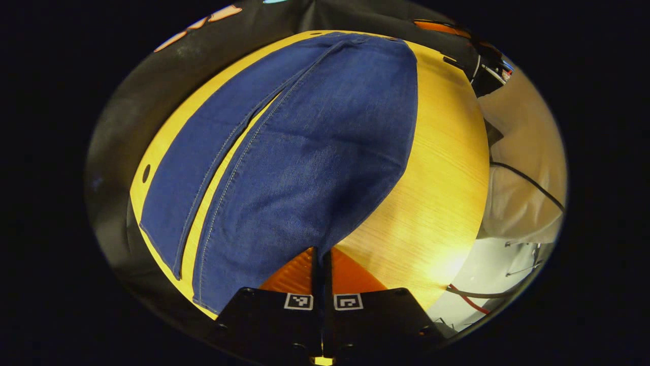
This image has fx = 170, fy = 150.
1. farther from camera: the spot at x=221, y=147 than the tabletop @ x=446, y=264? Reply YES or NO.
YES
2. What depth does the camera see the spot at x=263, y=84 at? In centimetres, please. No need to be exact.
22cm
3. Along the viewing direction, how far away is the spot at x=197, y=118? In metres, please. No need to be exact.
0.22m
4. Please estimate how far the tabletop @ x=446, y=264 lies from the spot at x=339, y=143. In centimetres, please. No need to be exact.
19cm
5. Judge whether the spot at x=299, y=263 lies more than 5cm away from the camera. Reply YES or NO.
YES
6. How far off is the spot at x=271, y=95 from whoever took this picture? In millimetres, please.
205mm
